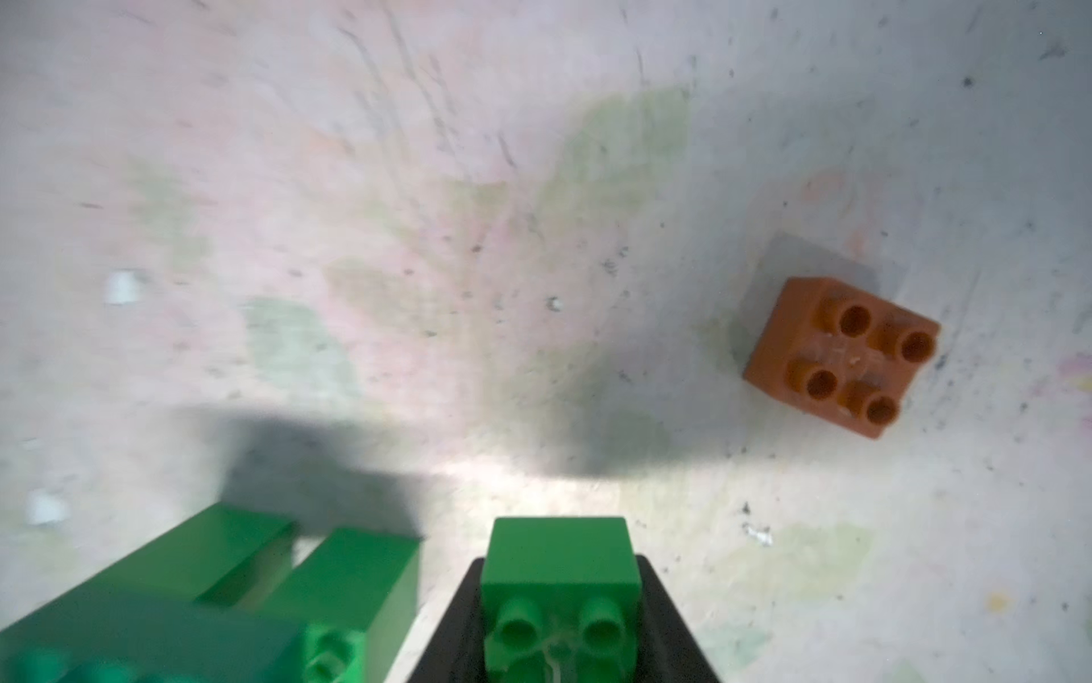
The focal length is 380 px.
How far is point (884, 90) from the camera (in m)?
0.10
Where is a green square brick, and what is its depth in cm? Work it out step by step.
Position in the image: (559, 572)
Edge pixels: (481, 600), (639, 600)
Size in the image = 639 − 481 = 158 px
Actual size ≈ 3.0 cm
Depth = focal length × actual size ÷ size in the image = 380 × 3.0 ÷ 158 = 7.2 cm
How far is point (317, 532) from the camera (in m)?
0.14
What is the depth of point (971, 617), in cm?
12.7
